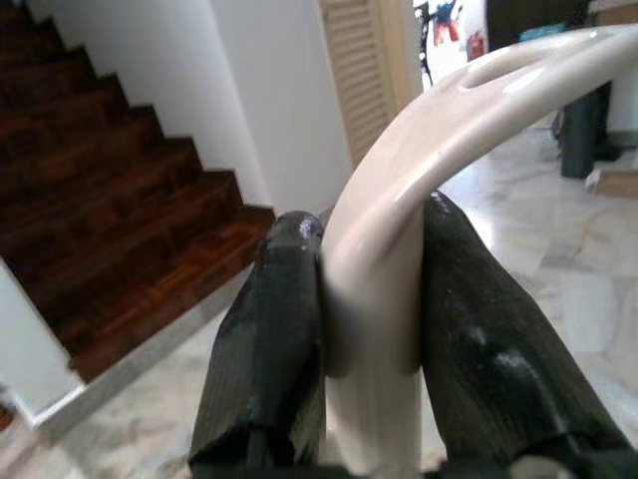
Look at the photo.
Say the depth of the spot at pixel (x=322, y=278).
7.0 cm
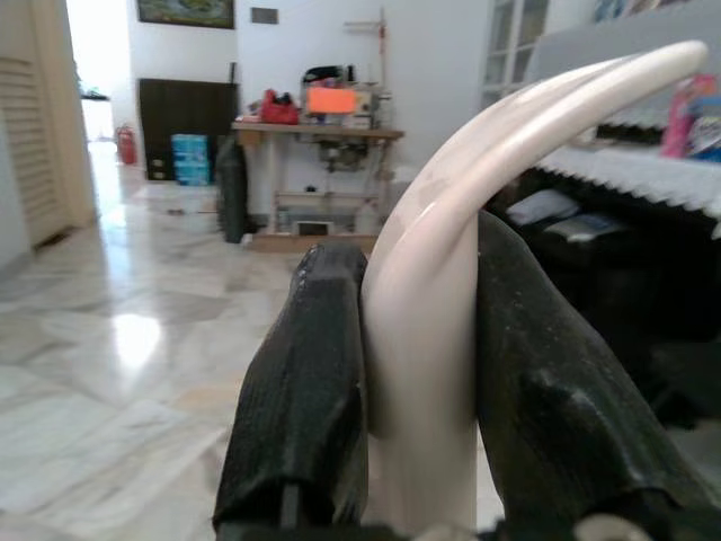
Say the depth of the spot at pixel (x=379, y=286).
6.9 cm
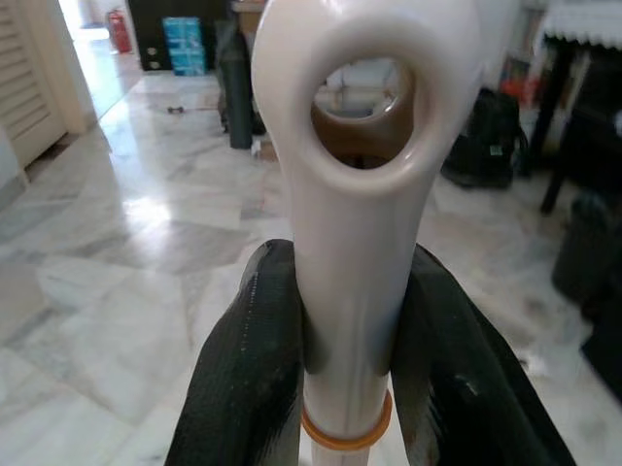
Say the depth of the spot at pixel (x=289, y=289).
7.0 cm
